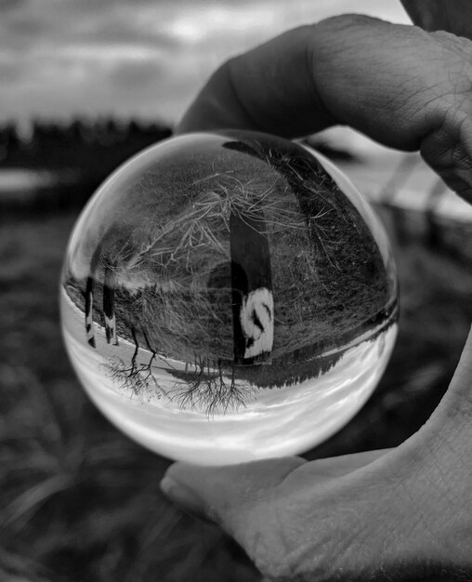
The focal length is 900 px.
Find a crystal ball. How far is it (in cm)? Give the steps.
Position in the image: (228, 297)
Edge pixels: (63, 267), (395, 328)
Apparent size = sqrt((395 - 63)^2 + (328 - 267)^2) = 338 px
True size ≈ 8.0 cm
Depth = focal length * true size / apparent size = 900 * 8.0 / 338 = 21.3 cm
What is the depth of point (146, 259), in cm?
20.9
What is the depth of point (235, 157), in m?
0.22
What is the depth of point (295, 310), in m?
0.21
